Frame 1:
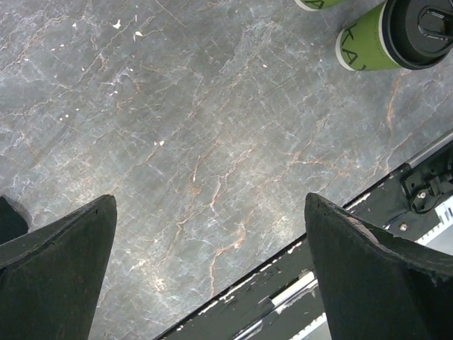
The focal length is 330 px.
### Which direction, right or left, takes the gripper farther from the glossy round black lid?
Left.

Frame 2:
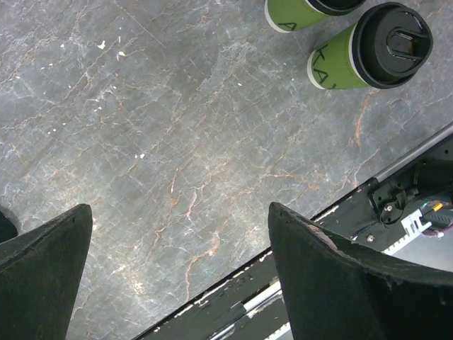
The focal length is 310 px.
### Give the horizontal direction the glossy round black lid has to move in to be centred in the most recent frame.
Left.

